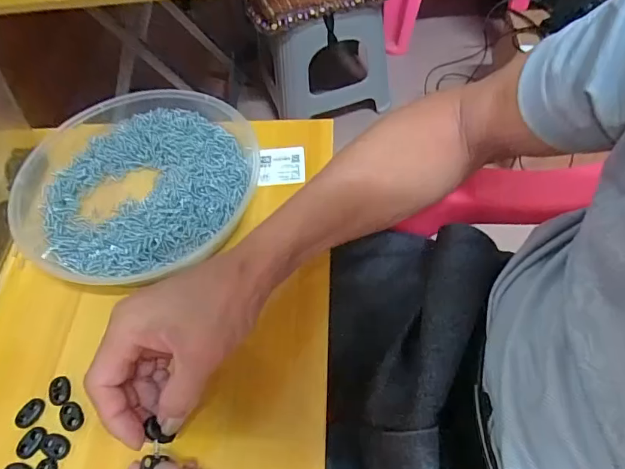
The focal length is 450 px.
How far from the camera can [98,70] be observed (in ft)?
3.291

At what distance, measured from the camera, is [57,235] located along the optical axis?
1.366 feet

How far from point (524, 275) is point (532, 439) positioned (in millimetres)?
125

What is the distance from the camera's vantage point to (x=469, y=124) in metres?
0.359

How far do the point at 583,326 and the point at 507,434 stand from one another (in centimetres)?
8.2

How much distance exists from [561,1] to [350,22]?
77.9cm

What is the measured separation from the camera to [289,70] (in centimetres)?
106.3

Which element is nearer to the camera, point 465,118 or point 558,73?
point 558,73

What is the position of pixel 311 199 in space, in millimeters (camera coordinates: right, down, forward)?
(-1, -25, 324)

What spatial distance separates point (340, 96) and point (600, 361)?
992 millimetres

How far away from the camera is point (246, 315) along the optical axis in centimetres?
28.1

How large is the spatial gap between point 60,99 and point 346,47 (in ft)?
2.212

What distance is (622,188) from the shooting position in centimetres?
28.3

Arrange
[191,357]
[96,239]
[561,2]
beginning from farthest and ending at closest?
[561,2] > [96,239] > [191,357]

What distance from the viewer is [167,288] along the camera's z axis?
0.273 m

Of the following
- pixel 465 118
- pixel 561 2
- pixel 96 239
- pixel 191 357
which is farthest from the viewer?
pixel 561 2

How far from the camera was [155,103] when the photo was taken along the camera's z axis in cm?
48.4

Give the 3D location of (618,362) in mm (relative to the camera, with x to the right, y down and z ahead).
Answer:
(164, 69, 242)

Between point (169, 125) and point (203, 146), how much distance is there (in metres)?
0.046

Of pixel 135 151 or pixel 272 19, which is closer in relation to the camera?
pixel 135 151

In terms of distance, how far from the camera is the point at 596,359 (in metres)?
0.252

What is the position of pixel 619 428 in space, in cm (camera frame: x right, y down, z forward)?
(15.5, 9.8, 22.8)

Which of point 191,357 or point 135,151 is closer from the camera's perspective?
point 191,357
